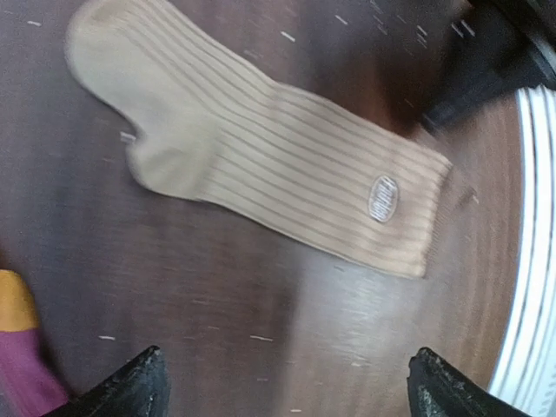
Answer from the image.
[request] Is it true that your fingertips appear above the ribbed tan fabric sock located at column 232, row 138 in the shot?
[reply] no
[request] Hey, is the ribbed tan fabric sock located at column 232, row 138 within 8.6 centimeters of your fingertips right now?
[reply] no
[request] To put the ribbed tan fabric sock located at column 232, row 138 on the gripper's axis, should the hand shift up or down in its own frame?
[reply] up
